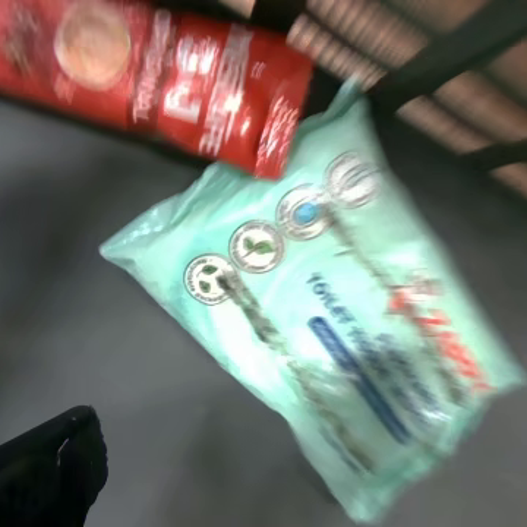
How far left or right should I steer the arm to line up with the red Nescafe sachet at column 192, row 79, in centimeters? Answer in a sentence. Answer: The side offset from the fingertips to the red Nescafe sachet at column 192, row 79 works out to 3.3 centimeters to the left.
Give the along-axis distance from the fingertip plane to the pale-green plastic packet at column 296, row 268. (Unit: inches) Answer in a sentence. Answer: The forward offset of the pale-green plastic packet at column 296, row 268 from the gripper's fingertips along the tool axis is 1.8 inches.
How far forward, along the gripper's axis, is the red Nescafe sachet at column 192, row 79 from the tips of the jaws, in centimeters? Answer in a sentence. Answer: Along where the gripper points, the separation between its tips and the red Nescafe sachet at column 192, row 79 is 4.8 centimeters.
